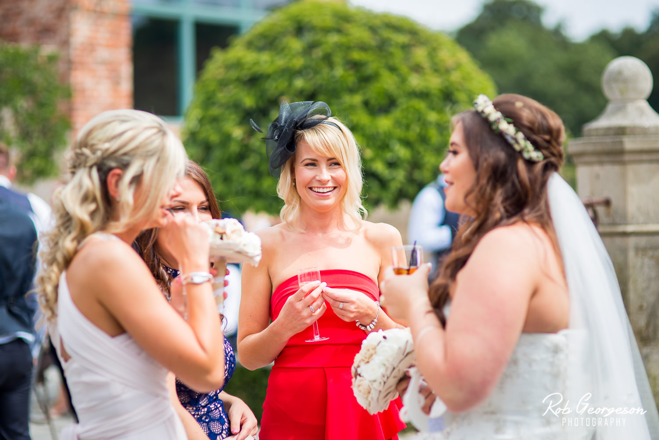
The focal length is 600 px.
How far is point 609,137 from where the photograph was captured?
428cm

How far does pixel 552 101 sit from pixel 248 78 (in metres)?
33.7

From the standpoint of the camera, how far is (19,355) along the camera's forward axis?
4.11 m

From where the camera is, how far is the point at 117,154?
183cm

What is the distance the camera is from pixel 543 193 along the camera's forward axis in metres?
1.94

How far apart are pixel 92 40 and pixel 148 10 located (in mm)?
1275

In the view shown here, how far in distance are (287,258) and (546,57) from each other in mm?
39726

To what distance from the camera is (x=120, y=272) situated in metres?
1.74

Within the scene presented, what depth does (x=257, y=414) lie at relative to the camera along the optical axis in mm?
5621

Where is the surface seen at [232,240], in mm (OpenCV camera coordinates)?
(-328, 68, 2035)

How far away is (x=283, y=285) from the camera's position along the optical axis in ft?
9.34

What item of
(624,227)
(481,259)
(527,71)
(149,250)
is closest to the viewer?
(481,259)

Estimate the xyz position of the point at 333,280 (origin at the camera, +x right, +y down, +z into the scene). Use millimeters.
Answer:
(20, 286, 2828)

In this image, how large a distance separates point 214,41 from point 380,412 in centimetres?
987

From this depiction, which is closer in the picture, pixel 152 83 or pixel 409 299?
pixel 409 299

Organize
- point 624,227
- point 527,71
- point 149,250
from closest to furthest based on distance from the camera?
point 149,250 < point 624,227 < point 527,71

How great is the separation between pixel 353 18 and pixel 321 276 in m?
4.66

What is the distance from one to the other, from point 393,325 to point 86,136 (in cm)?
163

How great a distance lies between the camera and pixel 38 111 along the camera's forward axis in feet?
28.9

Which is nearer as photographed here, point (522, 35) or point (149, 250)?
point (149, 250)

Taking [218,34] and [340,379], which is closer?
[340,379]

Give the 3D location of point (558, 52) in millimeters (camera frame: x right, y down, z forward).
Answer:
(14789, -10790, 38812)

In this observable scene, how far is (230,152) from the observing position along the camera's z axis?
20.9 ft
